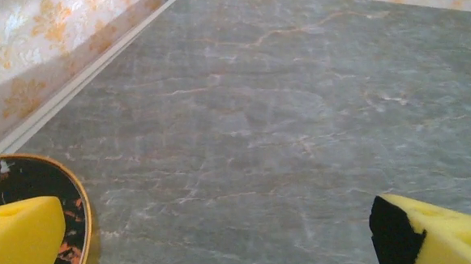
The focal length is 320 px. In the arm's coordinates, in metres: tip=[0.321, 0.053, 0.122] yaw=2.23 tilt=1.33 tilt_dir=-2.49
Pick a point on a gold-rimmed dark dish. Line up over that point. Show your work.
Gold-rimmed dark dish: at (2, 185)
Spot straight below the gripper: below the picture
Error right in the picture ≈ -0.143 m
Error up in the picture ≈ 0.075 m
Picture right, in the arm's axes = (cos(yaw), sin(yaw)) = (cos(2.23), sin(2.23)) = (-0.612, 0.790)
Picture up, in the arm's axes = (-sin(yaw), cos(yaw)) = (-0.790, -0.612)
Move = error right * picture right + error up * picture up = -0.143 * (-0.612, 0.790) + 0.075 * (-0.790, -0.612) = (0.028, -0.159) m
Target = tip + move = (0.321, 0.053) + (0.028, -0.159) = (0.349, -0.106) m
Length of the move = sqrt(0.028^2 + (-0.159)^2) = 0.161 m
Lined up before the move (within 0.02 m)? 0.161 >= 0.02, so no
